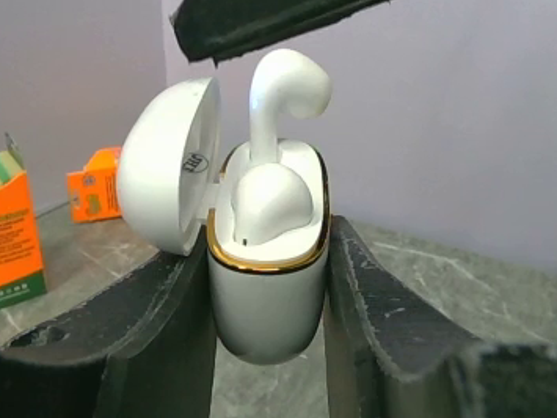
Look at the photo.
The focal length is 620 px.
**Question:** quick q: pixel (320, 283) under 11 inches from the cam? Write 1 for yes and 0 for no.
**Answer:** 1

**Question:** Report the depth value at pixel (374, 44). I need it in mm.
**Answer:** 739 millimetres

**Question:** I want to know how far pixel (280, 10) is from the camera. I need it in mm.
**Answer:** 162 millimetres

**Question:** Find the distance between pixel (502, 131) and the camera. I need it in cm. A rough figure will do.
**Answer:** 70 centimetres

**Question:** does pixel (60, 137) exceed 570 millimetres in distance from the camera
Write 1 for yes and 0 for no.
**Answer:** 1

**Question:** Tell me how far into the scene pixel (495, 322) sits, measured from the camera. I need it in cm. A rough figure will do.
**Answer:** 61 centimetres

